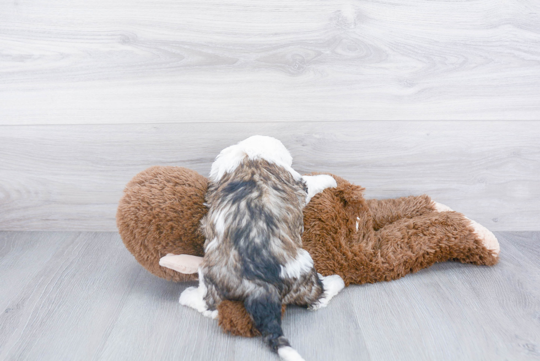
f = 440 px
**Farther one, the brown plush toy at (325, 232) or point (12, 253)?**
Point (12, 253) lies farther out.

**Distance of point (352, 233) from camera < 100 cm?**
Yes.

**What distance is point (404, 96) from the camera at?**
Roughly 63.0 cm from the viewpoint.

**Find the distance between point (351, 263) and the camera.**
Depth: 56.1 cm.

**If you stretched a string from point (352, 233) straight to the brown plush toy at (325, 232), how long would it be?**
Close to 4.4 cm.

